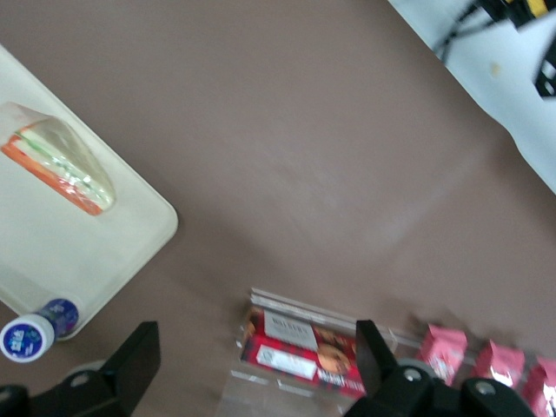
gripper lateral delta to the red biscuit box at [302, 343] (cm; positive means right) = 3.5
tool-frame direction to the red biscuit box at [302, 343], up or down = down
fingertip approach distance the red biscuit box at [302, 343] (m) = 0.252
